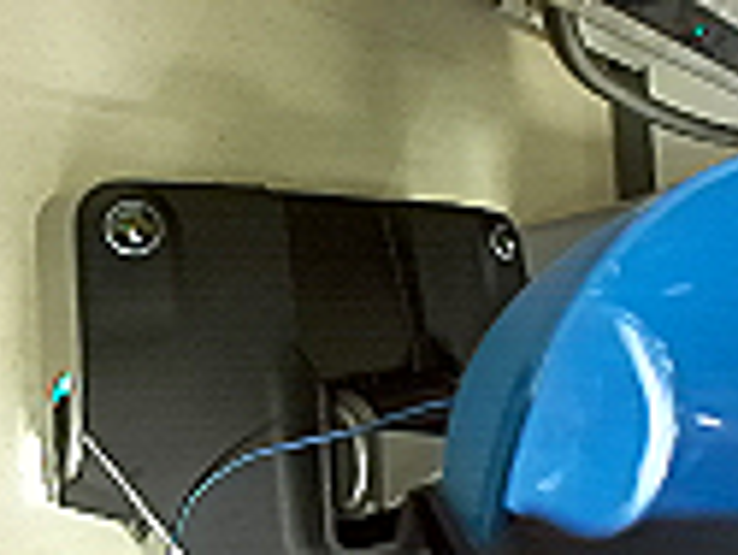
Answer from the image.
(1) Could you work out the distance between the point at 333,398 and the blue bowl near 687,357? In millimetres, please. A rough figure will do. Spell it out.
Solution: Four hundred nineteen millimetres
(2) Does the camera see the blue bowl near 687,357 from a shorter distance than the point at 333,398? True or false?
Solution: True
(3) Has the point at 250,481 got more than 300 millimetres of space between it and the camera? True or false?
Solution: True
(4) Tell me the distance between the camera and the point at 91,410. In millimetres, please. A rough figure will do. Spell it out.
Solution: Four hundred seventy-six millimetres
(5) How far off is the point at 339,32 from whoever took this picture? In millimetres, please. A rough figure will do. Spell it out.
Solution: One thousand seventy-five millimetres
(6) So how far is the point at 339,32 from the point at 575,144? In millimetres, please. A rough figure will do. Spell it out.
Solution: Seven hundred fifty-five millimetres
